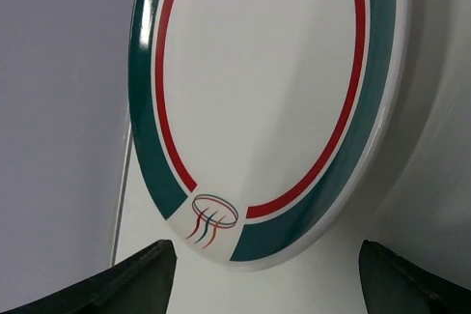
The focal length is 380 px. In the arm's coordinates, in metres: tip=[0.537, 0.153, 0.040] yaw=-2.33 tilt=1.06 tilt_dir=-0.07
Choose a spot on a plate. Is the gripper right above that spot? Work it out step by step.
Plate: at (260, 92)
Spot straight below the gripper: (290, 245)
Offset right in the picture ≈ -0.045 m
Offset up in the picture ≈ 0.069 m
Picture right, in the arm's axes = (cos(yaw), sin(yaw)) = (cos(-2.33), sin(-2.33)) = (-0.688, -0.725)
Picture up, in the arm's axes = (-sin(yaw), cos(yaw)) = (0.725, -0.688)
Move = offset right · picture right + offset up · picture up = -0.045 · (-0.688, -0.725) + 0.069 · (0.725, -0.688) = (0.081, -0.015) m
Target = tip + move = (0.537, 0.153) + (0.081, -0.015) = (0.618, 0.138) m
Distance to move = √(0.081² + (-0.015)²) = 0.082 m
Lined up (within 0.02 m)? 0.082 ≥ 0.02, so no
